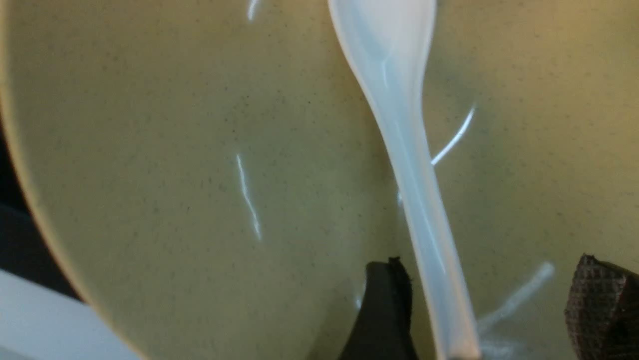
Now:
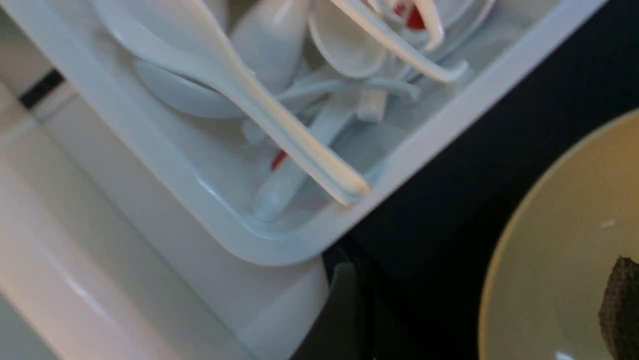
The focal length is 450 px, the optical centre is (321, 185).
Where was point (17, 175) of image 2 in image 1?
out of view
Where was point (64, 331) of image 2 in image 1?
out of view
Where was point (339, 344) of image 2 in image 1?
on the gripper
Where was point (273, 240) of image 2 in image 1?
out of view
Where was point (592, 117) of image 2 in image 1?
out of view
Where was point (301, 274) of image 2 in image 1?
out of view
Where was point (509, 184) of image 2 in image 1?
out of view
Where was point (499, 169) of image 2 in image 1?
out of view
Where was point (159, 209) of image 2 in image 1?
out of view
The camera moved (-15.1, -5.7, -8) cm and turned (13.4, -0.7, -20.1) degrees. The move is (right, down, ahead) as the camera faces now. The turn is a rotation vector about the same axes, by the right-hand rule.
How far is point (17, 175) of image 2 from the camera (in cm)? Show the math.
Match in image 1: out of view, so can't triangulate
Depth by eye ≈ 27.1 cm
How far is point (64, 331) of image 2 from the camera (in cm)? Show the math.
Match in image 1: out of view, so can't triangulate
Depth by eye ≈ 27.3 cm
